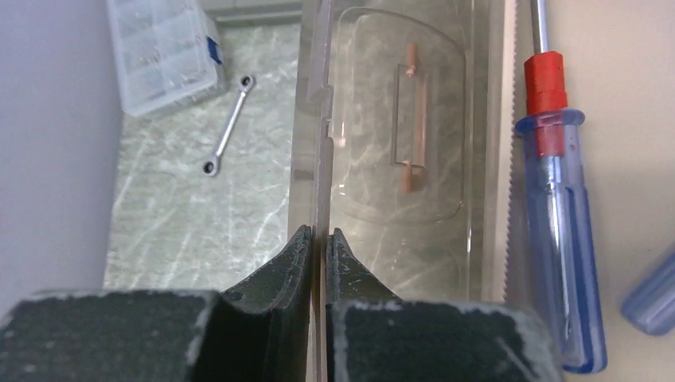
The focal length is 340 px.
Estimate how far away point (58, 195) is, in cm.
43.3
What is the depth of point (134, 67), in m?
0.438
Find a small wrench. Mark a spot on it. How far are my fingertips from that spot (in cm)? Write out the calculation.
Where the fingertips would meet: pixel (322, 233), depth ~ 14.9 cm
Small wrench: pixel (247, 83), depth ~ 44.1 cm
Ahead = object depth - fingertip depth = 44.1 - 14.9 = 29.2 cm
Right of the fingertips ~ -10.9 cm
Down from the fingertips ~ -15.9 cm
Straight-line distance = sqrt(ahead**2 + right**2 + down**2) = sqrt(29.2**2 + (-10.9)**2 + (-15.9)**2) = 35.0 cm
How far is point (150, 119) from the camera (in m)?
0.476
